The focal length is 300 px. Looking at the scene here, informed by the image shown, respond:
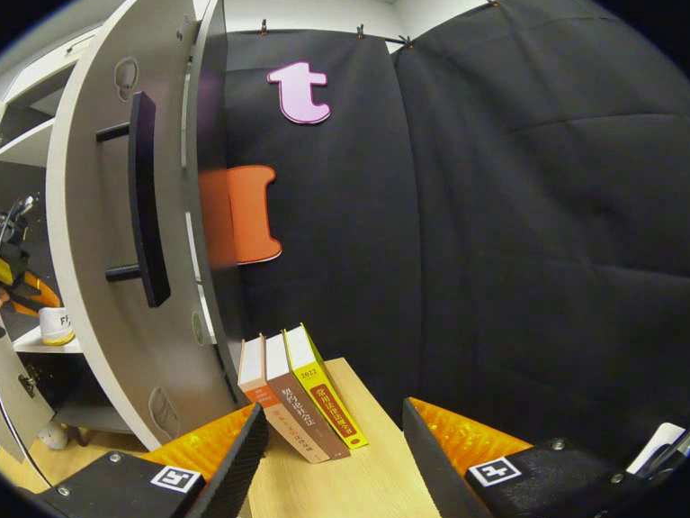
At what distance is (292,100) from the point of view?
2.075 ft

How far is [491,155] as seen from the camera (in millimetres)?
673

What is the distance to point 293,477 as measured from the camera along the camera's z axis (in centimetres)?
23.0

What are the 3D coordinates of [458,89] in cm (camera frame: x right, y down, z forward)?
(36.2, -60.3, 70.0)

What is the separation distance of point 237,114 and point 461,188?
2.124ft

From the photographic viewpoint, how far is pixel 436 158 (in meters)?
0.82

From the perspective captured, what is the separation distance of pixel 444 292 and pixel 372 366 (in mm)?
336

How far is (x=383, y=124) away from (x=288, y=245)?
512mm

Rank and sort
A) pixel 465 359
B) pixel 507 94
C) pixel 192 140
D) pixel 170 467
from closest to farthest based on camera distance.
pixel 170 467 < pixel 192 140 < pixel 507 94 < pixel 465 359

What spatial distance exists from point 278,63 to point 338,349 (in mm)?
928

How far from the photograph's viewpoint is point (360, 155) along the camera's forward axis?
741mm

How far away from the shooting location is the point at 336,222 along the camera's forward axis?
2.336ft

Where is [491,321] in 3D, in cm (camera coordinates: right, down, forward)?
(41.4, 19.2, 71.3)

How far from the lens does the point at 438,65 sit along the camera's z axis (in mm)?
726

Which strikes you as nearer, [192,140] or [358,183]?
[192,140]

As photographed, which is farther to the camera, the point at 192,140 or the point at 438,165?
the point at 438,165

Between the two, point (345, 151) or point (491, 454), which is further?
point (345, 151)

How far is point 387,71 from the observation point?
795 mm

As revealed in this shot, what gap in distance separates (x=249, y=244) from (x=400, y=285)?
1.457ft

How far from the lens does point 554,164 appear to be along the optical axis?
51.3cm

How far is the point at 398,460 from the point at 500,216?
68.0 centimetres

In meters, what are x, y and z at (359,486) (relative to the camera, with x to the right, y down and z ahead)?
(0.020, 0.269, 0.209)

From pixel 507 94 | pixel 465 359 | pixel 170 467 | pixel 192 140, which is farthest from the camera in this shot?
pixel 465 359
